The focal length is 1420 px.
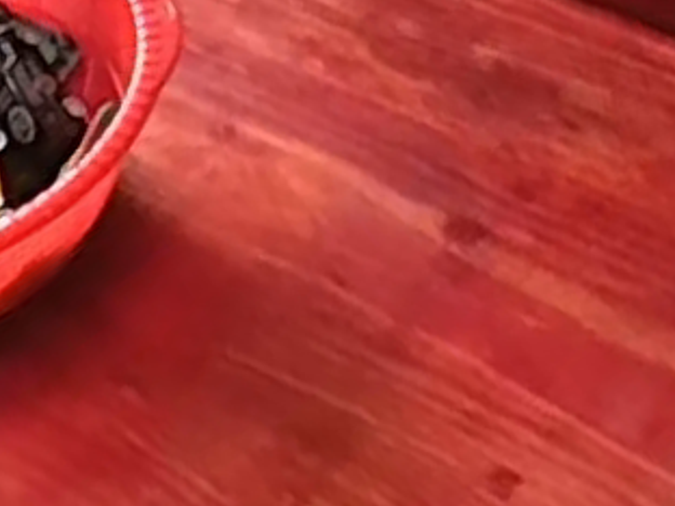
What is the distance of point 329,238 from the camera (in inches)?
24.06

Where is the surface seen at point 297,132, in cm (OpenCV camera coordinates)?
(-1.8, -5.5, 65.3)

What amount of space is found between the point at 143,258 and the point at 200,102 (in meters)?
0.097

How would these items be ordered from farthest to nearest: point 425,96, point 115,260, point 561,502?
point 425,96
point 115,260
point 561,502

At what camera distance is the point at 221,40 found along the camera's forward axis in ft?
2.293

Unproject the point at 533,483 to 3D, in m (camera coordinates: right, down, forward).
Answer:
(0.073, 0.085, 0.524)

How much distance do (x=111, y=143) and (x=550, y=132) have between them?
215 mm

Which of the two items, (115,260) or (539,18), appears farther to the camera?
(539,18)

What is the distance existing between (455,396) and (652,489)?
3.26 inches

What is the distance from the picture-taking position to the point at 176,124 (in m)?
0.656

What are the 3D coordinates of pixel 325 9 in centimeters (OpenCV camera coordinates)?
(-0.6, -12.3, 71.7)

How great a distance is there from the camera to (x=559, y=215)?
2.009 ft

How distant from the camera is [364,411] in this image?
0.547m

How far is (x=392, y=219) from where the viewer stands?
0.615m

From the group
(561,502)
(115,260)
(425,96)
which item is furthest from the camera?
(425,96)

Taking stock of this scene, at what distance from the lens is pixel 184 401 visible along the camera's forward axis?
55.6 centimetres

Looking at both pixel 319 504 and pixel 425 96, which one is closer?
pixel 319 504

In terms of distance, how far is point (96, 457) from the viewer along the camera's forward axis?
53.9 centimetres

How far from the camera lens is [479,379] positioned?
1.819 ft

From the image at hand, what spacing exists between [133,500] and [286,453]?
0.058 meters

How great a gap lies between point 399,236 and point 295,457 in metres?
0.119

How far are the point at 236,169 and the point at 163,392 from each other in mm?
124

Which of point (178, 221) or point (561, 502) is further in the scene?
point (178, 221)
